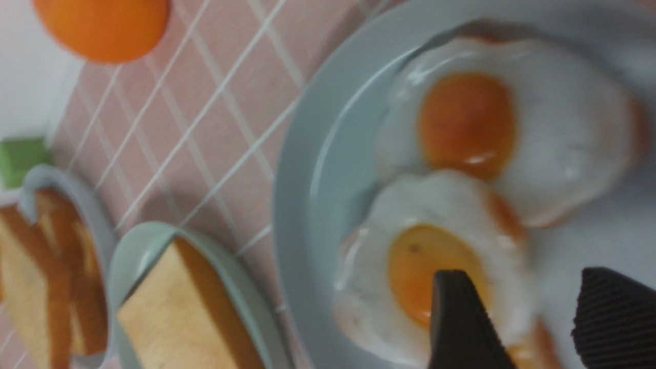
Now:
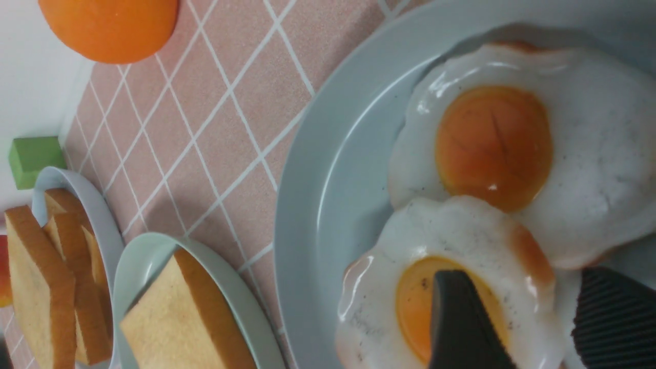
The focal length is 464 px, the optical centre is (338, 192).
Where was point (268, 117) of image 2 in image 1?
[260, 109]
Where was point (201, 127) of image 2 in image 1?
[193, 123]
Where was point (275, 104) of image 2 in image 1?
[266, 97]
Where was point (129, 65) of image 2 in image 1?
[119, 67]
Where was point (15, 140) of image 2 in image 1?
[3, 143]
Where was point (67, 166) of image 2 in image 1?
[56, 166]
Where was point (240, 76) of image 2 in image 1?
[231, 73]
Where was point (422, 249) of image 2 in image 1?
[411, 219]
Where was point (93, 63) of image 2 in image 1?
[81, 67]
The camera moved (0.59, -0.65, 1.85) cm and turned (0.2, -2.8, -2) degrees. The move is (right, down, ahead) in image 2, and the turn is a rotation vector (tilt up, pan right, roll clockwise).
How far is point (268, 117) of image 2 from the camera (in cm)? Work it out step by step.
In image 1: (260, 109)
Lens distortion: small
Without the rotation = (260, 109) rotated by (-0.2, 2.8, 2) degrees = (286, 109)
Disparity in x = 286 - 268 = 18 px
Pixels from centre = 286 - 338 = -52 px
Depth = (focal length * move right - pixels from centre * move ahead) / disparity = (464 * 0.59 - (-52) * 1.85) / 18 = (273.76 - (-96.2)) / 18 = 369.96 / 18 = 20.6 cm
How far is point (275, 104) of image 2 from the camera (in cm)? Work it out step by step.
In image 1: (266, 97)
Lens distortion: small
Without the rotation = (266, 97) rotated by (-0.2, 2.8, 2) degrees = (292, 97)
Disparity in x = 292 - 275 = 17 px
Pixels from centre = 292 - 338 = -46 px
Depth = (focal length * move right - pixels from centre * move ahead) / disparity = (464 * 0.59 - (-46) * 1.85) / 17 = (273.76 - (-85.1)) / 17 = 358.86 / 17 = 21.1 cm
